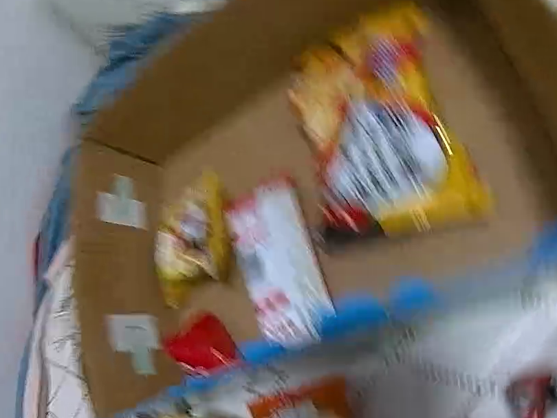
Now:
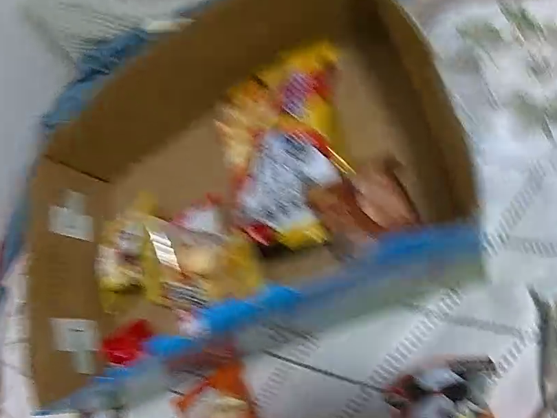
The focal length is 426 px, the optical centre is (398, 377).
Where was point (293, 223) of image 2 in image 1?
[393, 206]
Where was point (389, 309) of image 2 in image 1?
[503, 303]
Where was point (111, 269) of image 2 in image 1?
[172, 258]
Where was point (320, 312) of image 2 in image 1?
[434, 308]
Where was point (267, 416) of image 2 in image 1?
out of view
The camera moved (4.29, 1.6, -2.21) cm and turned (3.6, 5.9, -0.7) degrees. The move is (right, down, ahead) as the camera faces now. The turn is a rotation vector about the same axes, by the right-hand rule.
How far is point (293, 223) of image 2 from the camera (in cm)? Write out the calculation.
Match in image 1: (393, 206)
Lens distortion: too large to triangulate
Depth by eye: about 26.5 cm
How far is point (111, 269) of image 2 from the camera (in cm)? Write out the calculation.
Match in image 1: (172, 258)
Lens distortion: too large to triangulate
Depth by eye: about 29.5 cm
